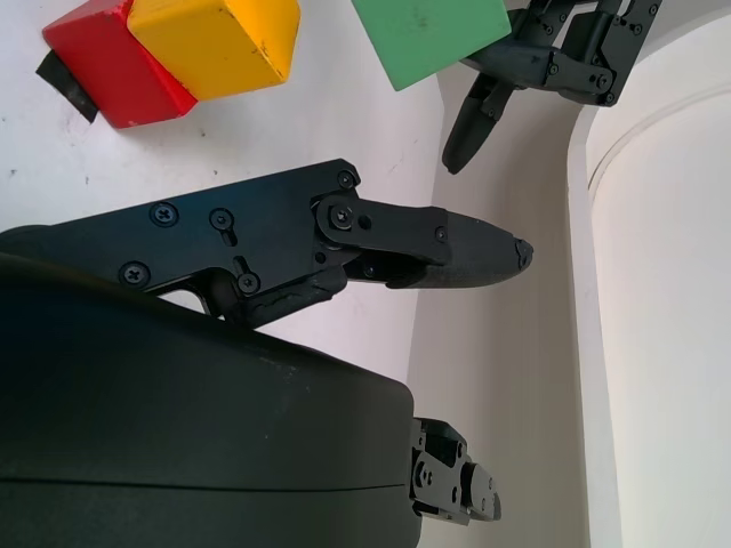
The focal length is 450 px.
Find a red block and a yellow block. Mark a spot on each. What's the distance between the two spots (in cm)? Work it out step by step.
Red block: at (133, 90), depth: about 20.7 cm
Yellow block: at (222, 46), depth: about 18.0 cm
Difference in the image plane: about 5.1 cm
Depth difference = 20.7 - 18.0 = 2.7 cm
Straight-line distance = sqrt(difference in the image plane^2 + depth difference^2) = sqrt(5.1^2 + 2.7^2) = 5.8 cm
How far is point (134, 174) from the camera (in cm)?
24.2
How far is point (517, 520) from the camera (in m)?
0.714
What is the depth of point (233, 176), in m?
0.325
